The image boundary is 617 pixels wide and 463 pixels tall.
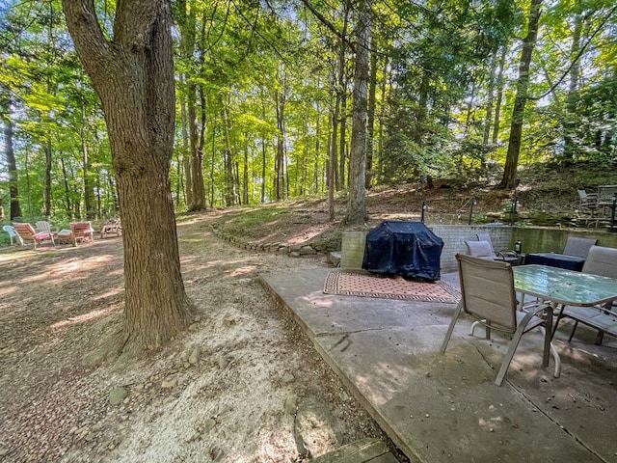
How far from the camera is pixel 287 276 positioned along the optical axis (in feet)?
14.1

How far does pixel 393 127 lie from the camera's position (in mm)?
7160

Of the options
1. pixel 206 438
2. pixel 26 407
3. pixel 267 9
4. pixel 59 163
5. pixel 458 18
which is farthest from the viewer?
pixel 59 163

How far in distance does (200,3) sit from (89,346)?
9.53 meters

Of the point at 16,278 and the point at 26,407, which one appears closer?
the point at 26,407

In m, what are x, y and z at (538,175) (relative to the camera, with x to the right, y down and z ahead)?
(7.76, -1.90, 8.98)

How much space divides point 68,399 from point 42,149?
1615 cm

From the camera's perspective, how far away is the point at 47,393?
2.30m

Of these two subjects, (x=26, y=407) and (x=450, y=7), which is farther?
(x=450, y=7)

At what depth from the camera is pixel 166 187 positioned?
8.38ft

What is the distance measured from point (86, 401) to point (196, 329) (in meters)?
0.97

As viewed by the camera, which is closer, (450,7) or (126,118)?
(126,118)

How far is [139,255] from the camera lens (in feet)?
8.30

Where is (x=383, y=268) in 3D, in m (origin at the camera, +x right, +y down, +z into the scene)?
(1.26, 0.63, 4.49)

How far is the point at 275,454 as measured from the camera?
1.54 m

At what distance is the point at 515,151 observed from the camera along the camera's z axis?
7984mm

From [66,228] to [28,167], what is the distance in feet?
30.3

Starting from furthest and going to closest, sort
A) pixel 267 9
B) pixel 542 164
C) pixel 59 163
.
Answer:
pixel 59 163 → pixel 542 164 → pixel 267 9

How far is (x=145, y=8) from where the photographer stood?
2.23 m

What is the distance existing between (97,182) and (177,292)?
15.4 metres

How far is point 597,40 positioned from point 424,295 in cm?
809

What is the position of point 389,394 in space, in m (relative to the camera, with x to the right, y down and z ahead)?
(0.51, 1.03, 1.68)

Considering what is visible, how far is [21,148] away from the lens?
1312 centimetres
